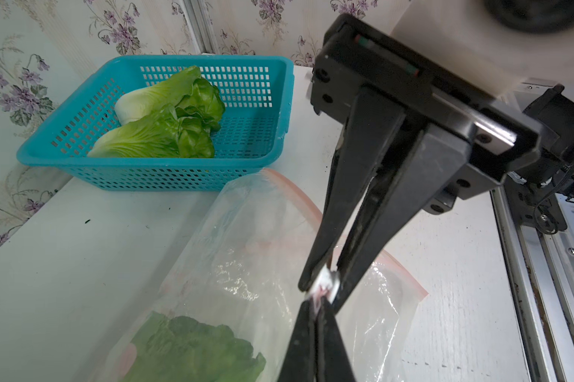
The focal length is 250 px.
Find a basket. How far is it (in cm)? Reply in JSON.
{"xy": [252, 80], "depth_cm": 50.4}
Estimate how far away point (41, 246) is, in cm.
36.5
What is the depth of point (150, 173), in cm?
36.4
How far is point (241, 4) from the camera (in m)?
0.670
